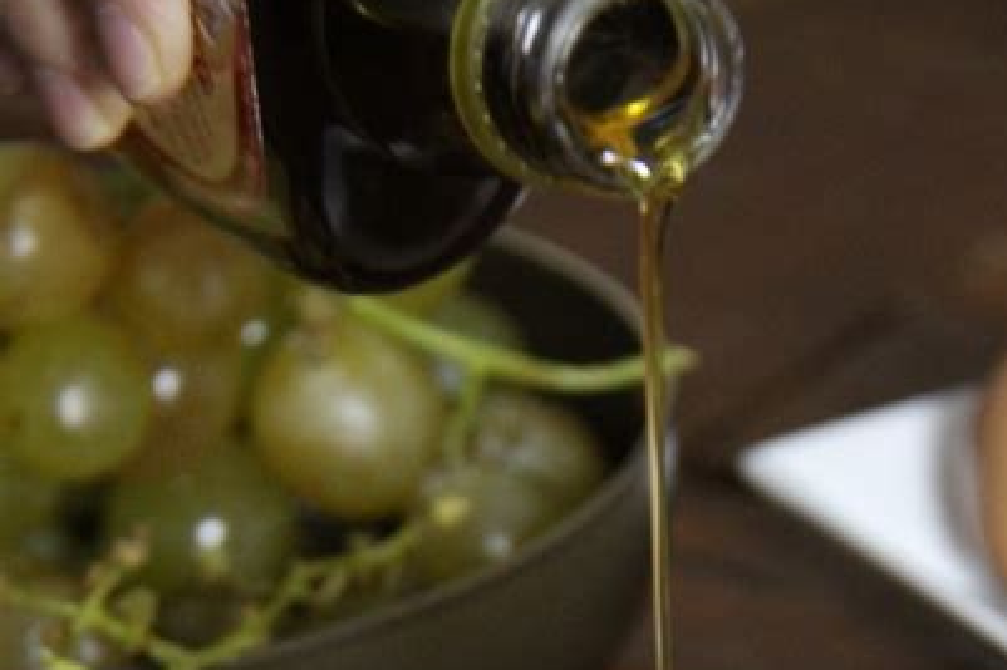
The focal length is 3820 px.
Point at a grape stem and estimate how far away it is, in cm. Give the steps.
Pixel: (511, 355)
Opposite edges: (350, 309), (689, 370)
Span in the image = sqrt((689 - 350)^2 + (370 - 309)^2) = 344 px
Real span ≈ 5.3 cm
Distance from the camera = focal length * real span / span in the image = 3820 * 5.3 / 344 = 58.9 cm
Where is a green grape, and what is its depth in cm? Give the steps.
Pixel: (347, 420)
Opposite edges: (292, 332), (405, 508)
Span in the image = sqrt((405 - 292)^2 + (508 - 332)^2) = 209 px
Real span ≈ 3.1 cm
Distance from the camera = focal length * real span / span in the image = 3820 * 3.1 / 209 = 56.7 cm
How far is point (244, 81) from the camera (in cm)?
47.1
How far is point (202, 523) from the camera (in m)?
0.556
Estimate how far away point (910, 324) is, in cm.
74.9
